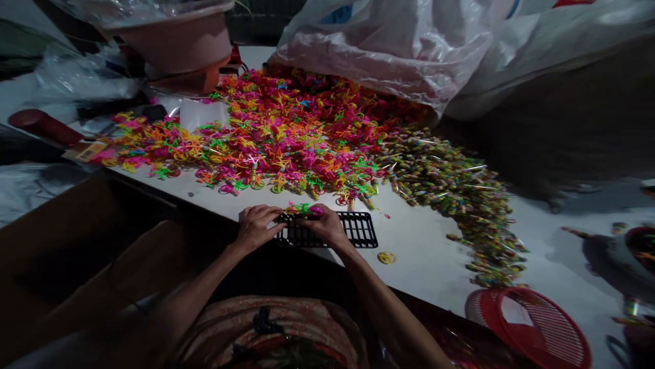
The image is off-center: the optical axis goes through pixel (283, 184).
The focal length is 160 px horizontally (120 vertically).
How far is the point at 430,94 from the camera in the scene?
417mm

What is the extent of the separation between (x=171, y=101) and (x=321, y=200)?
2.069 feet

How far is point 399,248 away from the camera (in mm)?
366

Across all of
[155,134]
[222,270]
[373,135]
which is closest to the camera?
[222,270]

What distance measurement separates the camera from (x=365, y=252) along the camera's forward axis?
355 millimetres

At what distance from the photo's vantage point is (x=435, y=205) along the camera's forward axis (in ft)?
1.38

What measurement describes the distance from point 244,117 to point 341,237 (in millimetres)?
510

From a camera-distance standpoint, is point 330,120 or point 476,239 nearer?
point 476,239

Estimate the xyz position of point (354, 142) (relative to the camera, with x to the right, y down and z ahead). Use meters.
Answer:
(0.223, -0.175, 0.509)

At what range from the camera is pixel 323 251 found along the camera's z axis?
35.0 centimetres

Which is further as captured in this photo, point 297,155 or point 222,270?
point 297,155

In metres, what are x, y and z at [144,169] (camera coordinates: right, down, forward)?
(-0.357, -0.055, 0.418)

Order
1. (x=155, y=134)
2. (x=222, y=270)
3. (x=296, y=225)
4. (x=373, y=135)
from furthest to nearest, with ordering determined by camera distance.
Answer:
(x=373, y=135), (x=155, y=134), (x=296, y=225), (x=222, y=270)

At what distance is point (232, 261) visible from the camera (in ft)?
0.97

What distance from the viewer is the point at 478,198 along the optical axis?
15.42 inches

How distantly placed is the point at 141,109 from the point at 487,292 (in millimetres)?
1047

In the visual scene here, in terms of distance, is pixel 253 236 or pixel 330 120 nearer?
pixel 253 236

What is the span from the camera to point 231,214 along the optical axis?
374mm

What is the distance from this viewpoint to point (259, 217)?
32.5 cm

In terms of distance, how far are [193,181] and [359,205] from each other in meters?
0.43

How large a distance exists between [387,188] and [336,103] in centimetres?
38.2

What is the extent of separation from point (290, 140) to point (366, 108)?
12.73 inches

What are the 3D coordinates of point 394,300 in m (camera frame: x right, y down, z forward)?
(0.167, 0.231, 0.245)
